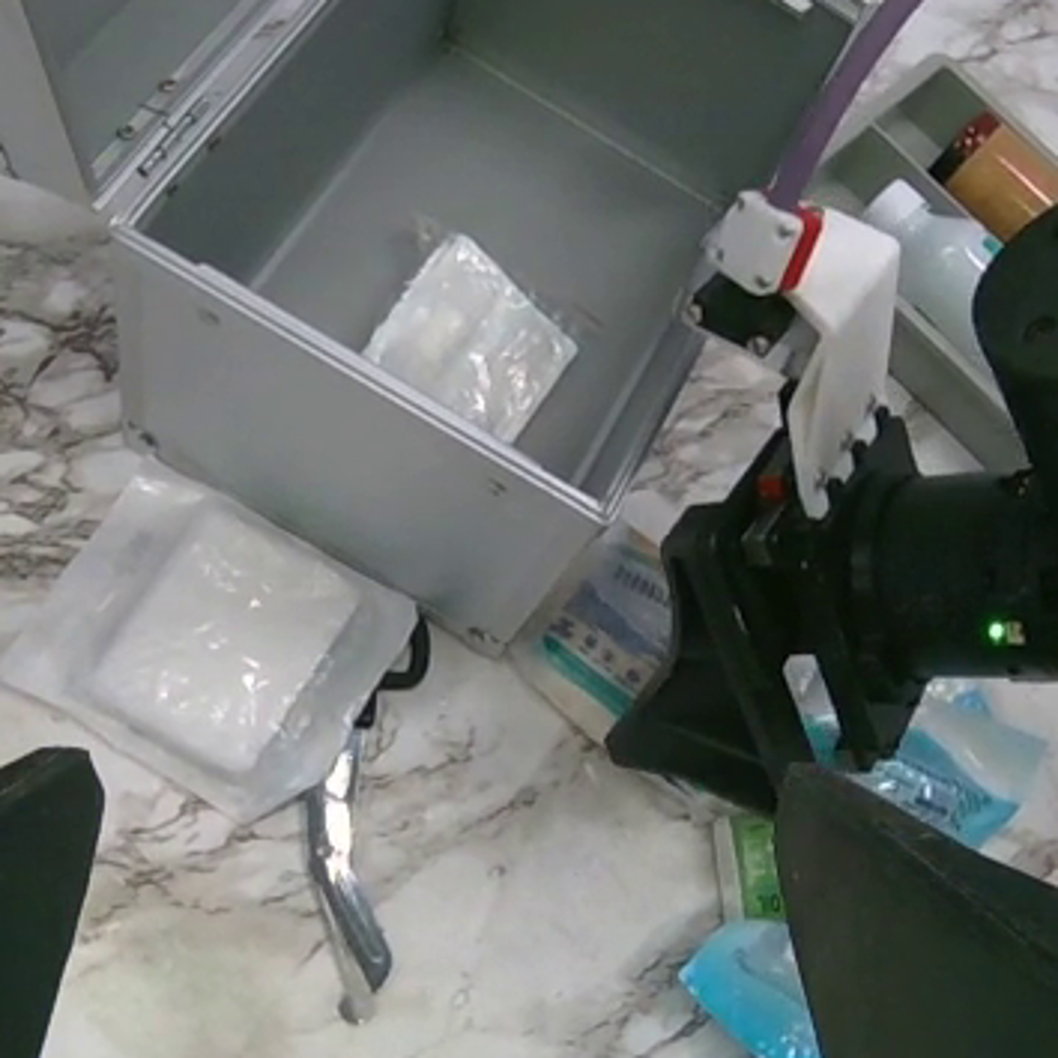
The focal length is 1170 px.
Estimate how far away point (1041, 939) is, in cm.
8.6
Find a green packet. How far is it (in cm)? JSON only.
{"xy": [736, 862], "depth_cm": 41.0}
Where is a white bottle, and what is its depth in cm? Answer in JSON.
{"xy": [948, 255], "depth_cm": 49.7}
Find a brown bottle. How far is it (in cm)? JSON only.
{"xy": [987, 168], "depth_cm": 52.3}
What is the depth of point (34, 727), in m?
0.38
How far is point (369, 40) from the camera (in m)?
0.42
